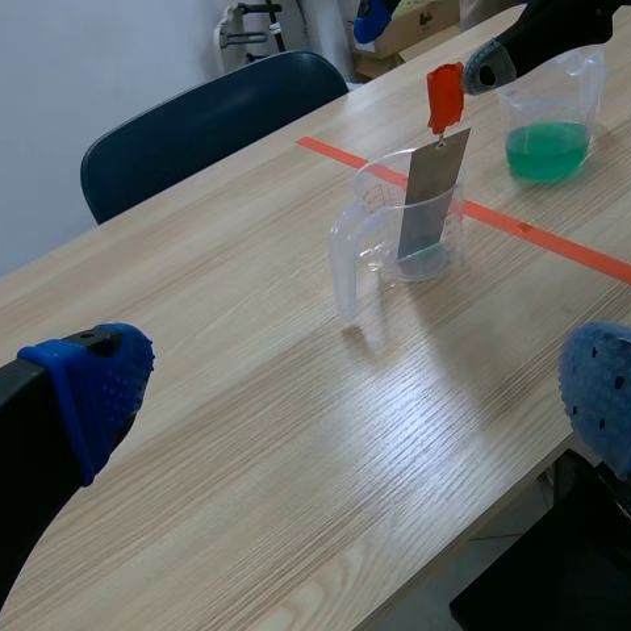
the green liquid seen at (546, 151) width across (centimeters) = 7.3
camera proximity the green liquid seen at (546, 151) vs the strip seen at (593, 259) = strip
